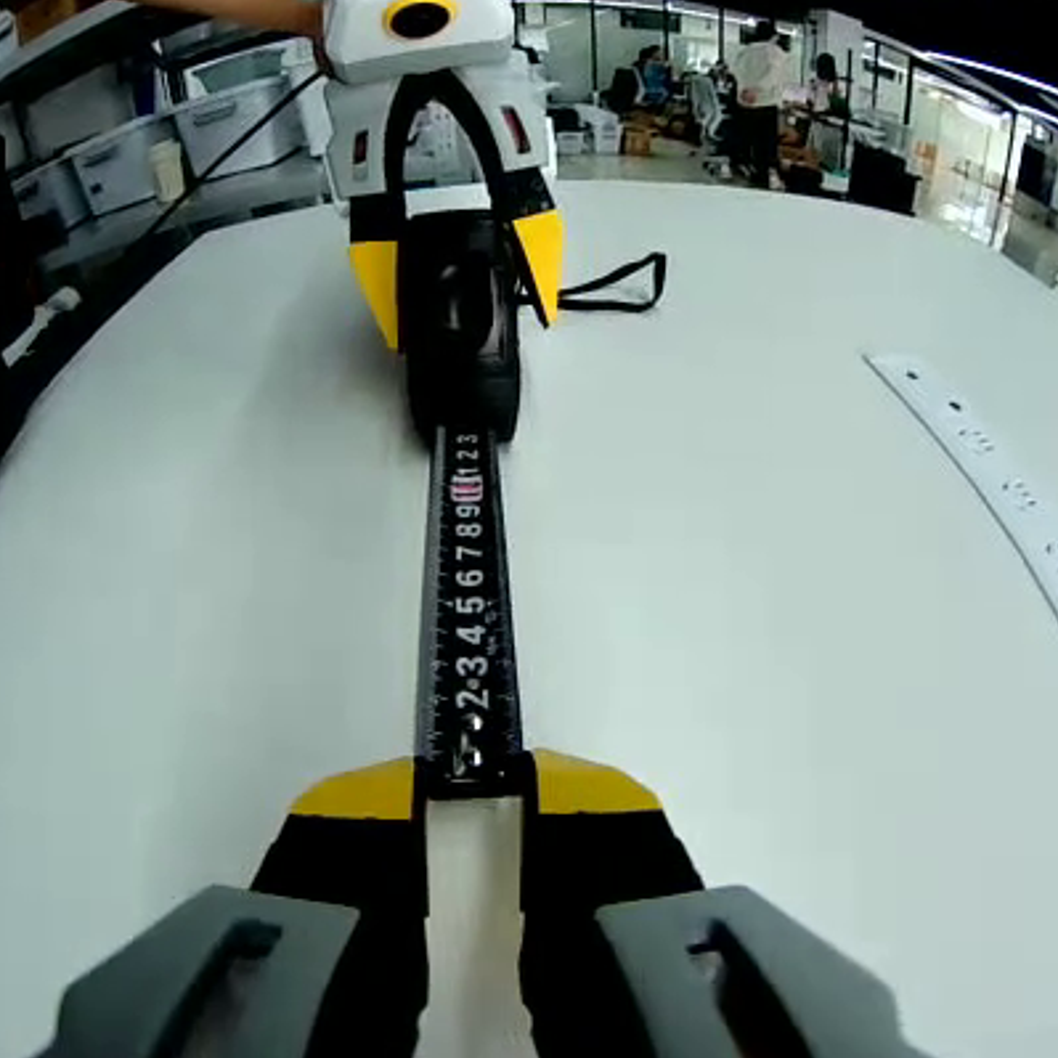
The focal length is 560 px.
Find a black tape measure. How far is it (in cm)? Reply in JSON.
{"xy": [468, 674], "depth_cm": 13.8}
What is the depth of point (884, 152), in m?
2.994
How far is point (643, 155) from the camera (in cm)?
415.8
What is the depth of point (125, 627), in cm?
17.3
